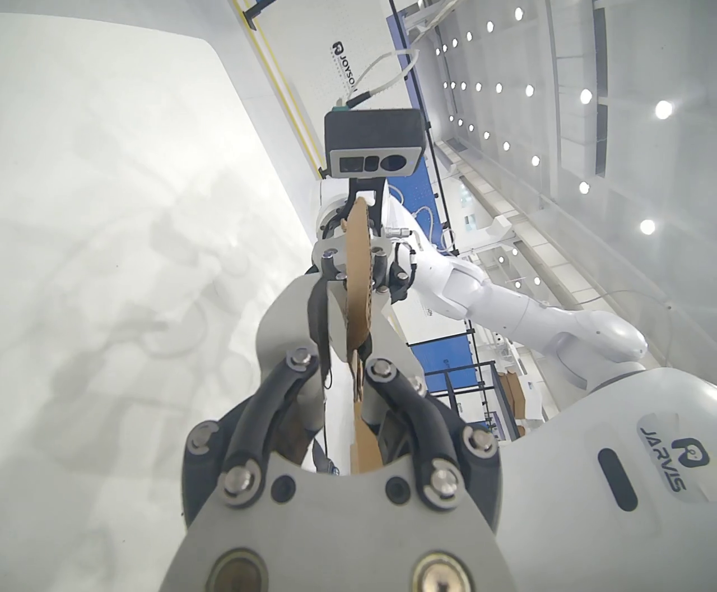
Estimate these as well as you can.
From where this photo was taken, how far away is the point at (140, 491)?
7.7in
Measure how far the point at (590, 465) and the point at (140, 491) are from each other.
19.0in
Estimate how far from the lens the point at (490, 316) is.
20.3in
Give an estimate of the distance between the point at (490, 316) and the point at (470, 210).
243.9in
